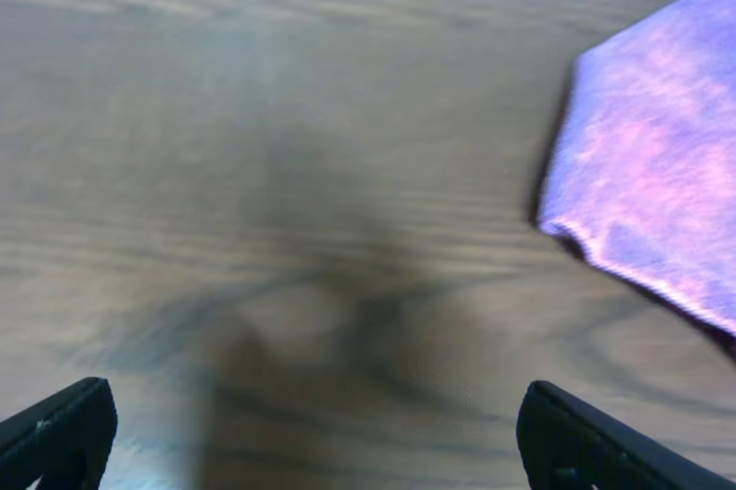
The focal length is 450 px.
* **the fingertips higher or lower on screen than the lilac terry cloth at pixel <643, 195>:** lower
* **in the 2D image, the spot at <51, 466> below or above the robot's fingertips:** below
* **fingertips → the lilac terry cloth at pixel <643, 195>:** 23 cm
